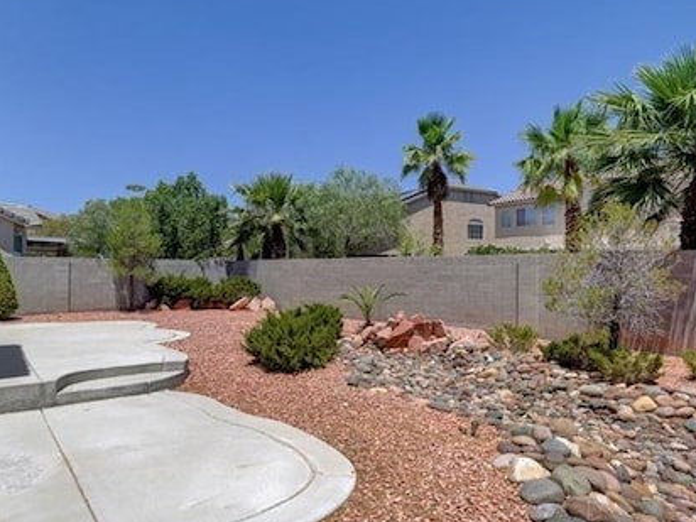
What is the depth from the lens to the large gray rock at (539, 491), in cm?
369.8
